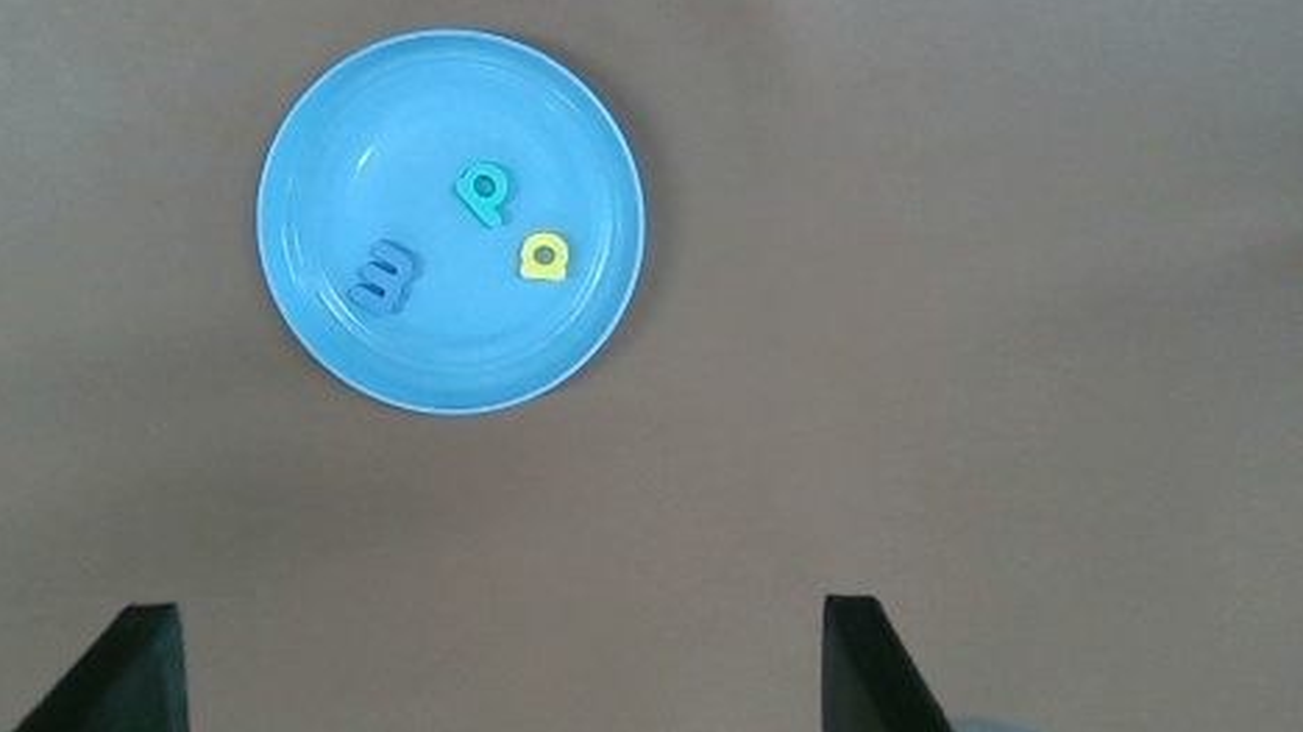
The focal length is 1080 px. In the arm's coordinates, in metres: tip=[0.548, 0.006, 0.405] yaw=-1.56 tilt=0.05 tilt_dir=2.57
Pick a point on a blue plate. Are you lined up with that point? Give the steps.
Blue plate: at (452, 185)
Going straight down, the gripper lands at: (579, 230)
Gap right in the image ≈ -0.066 m
Gap up in the image ≈ 0.025 m
Image right, in the arm's axes = (cos(yaw), sin(yaw)) = (cos(-1.56), sin(-1.56)) = (0.011, -1.000)
Image up, in the arm's axes = (-sin(yaw), cos(yaw)) = (1.000, 0.011)
Move = gap right · image right + gap up · image up = -0.066 · (0.011, -1.000) + 0.025 · (1.000, 0.011) = (0.024, 0.066) m
Goal = tip + move = (0.548, 0.006) + (0.024, 0.066) = (0.572, 0.072) m
Length of the move = √(0.024² + 0.066²) = 0.070 m
Lined up (within 0.02 m)? 0.070 ≥ 0.02, so no
